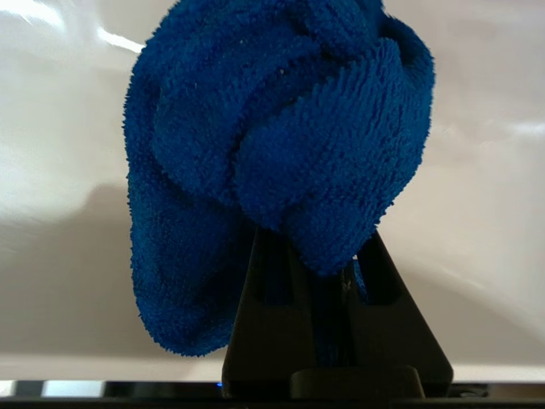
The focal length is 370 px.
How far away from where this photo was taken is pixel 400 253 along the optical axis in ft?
1.142

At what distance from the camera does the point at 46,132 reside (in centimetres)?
26.3

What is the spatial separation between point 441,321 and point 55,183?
324mm

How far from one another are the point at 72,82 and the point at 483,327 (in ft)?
1.248

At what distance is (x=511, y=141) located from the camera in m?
0.338

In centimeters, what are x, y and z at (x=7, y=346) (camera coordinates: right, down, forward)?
(-15.2, 8.1, 21.1)

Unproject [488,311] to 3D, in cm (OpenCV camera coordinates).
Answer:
(19.7, 9.7, 32.9)

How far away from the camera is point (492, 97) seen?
33.7 cm

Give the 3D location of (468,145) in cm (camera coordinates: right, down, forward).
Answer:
(18.6, -5.6, 34.6)

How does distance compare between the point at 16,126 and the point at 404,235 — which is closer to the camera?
the point at 16,126

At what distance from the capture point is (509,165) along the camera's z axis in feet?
1.116

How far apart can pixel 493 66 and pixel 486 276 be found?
0.193 m

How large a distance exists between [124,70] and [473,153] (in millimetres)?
314

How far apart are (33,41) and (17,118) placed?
5.3cm

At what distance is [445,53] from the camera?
12.95 inches

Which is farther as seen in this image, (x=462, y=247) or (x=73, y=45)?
(x=462, y=247)

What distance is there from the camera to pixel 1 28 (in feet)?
0.791

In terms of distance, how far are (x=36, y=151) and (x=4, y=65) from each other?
58mm

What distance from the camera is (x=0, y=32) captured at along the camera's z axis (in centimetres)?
24.2

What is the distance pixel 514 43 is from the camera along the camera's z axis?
32.3 centimetres
